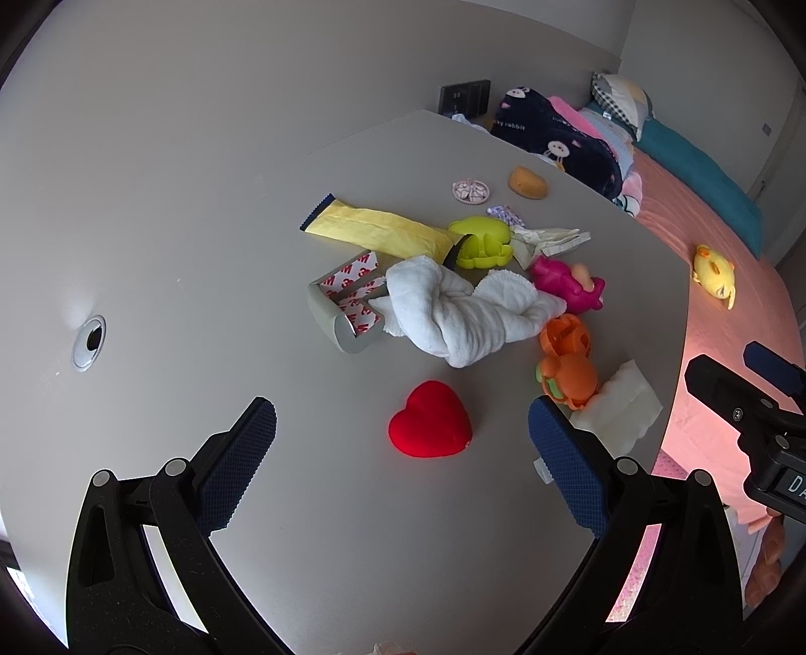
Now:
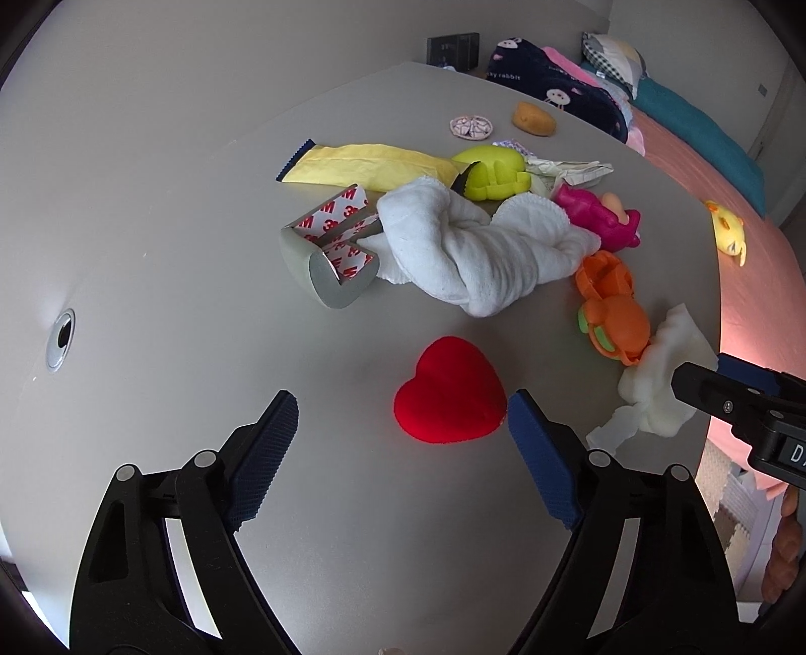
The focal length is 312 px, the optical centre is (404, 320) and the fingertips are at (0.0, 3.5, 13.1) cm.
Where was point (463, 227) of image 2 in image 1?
[451, 297]
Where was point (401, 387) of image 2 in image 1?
[394, 415]
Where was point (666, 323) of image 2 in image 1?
[615, 376]
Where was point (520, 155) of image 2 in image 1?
[508, 226]
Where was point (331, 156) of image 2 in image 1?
[349, 217]
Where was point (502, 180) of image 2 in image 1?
[489, 251]
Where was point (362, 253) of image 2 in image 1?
[373, 313]
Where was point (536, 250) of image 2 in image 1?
[505, 318]
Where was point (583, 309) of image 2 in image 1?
[540, 364]
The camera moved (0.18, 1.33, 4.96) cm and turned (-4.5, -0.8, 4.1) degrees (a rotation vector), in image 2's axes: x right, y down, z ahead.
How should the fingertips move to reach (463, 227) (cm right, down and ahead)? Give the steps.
Same point in image 1: (451, 297)
Lens distortion: too large to triangulate
Estimated depth: about 14.0 cm
Right of the camera: about 2.8 cm
Down from the camera: about -4.4 cm
Offset = (right, down, depth) - fingertips = (2.8, -4.4, 14.0) - (0.0, 3.5, 13.1) = (2.8, -7.9, 0.9) cm
Between the fingers? no
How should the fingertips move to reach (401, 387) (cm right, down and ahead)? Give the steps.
Same point in image 1: (394, 415)
Lens distortion: small
With the camera's turn undone = (394, 415) rotated by (4.5, 0.8, -4.1) degrees = (404, 389)
Disparity in x = 404 - 401 = 3 px, too small to triangulate
Estimated depth: about 13.0 cm
Right of the camera = (x - centre x) * depth / focal length = (401 - 404) * 13.0 / 312 = -0.1 cm
Down from the camera = (y - centre y) * depth / focal length = (387 - 320) * 13.0 / 312 = 2.8 cm
Offset = (right, down, depth) - fingertips = (-0.1, 2.8, 13.0) - (0.0, 3.5, 13.1) = (-0.1, -0.7, -0.1) cm
Between the fingers? yes
